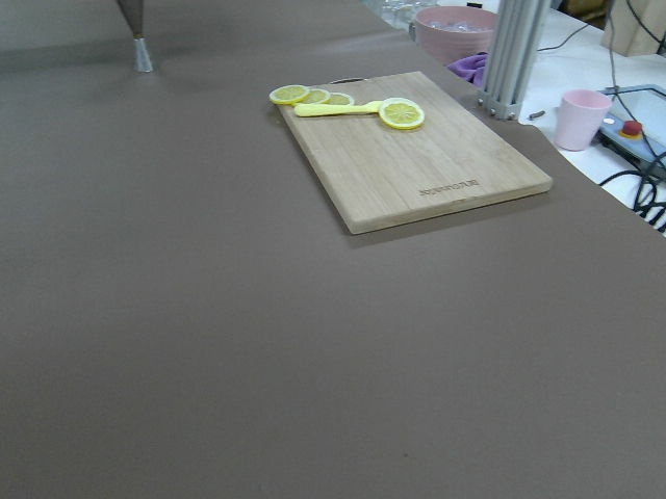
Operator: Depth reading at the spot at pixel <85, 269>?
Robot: around 44.5cm
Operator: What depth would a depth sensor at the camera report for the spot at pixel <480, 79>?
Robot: around 88.1cm
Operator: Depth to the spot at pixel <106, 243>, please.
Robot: around 47.3cm
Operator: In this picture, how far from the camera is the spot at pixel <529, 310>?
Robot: around 41.3cm
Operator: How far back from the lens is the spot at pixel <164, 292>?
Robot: around 42.5cm
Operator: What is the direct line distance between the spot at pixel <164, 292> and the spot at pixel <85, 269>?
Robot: around 8.5cm
